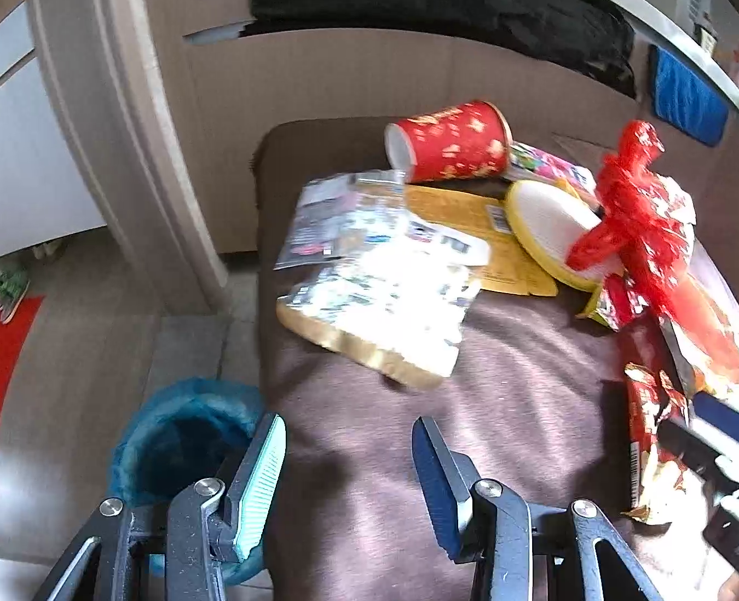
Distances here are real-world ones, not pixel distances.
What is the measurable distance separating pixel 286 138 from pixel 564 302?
288 mm

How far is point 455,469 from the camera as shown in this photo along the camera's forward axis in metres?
0.083

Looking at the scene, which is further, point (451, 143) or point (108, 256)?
point (108, 256)

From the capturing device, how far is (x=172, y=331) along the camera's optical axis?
2.399 ft

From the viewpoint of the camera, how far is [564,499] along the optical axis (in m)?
0.117

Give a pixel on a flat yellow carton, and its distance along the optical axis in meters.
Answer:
[478, 228], 0.221 meters

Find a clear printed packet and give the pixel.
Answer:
(379,299)

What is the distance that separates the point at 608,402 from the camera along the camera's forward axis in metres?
0.148

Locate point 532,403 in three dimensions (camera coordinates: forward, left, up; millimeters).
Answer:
(148, -82, -49)

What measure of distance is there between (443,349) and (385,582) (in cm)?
10.7

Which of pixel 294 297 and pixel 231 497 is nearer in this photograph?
pixel 231 497

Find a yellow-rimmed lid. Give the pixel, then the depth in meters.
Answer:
(543, 222), 0.211 meters

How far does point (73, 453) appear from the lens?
503mm

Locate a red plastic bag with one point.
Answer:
(636, 200)

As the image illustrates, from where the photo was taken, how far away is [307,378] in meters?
0.150

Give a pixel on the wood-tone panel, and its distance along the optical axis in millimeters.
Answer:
[346, 85], 488 millimeters

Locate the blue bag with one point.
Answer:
[171,436]

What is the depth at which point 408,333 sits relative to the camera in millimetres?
156

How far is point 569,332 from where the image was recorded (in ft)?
0.577

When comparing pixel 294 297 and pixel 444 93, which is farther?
pixel 444 93

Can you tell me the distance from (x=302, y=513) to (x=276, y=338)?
0.086m

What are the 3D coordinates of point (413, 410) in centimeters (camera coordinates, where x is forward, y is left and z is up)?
(14.4, -2.0, -4.8)

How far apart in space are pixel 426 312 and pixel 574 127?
0.643m
